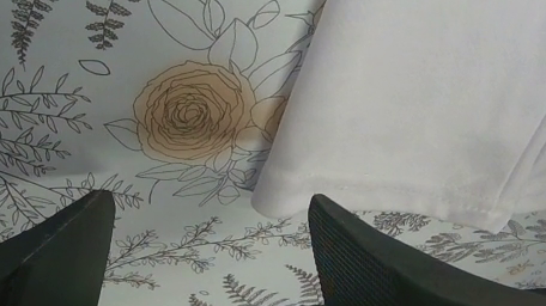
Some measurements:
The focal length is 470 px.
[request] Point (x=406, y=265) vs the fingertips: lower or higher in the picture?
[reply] lower
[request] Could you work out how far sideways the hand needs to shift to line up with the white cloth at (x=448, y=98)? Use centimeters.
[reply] right 9.0 cm
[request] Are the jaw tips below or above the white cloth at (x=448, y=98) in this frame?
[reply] below
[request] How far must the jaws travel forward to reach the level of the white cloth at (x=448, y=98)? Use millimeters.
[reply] 45 mm
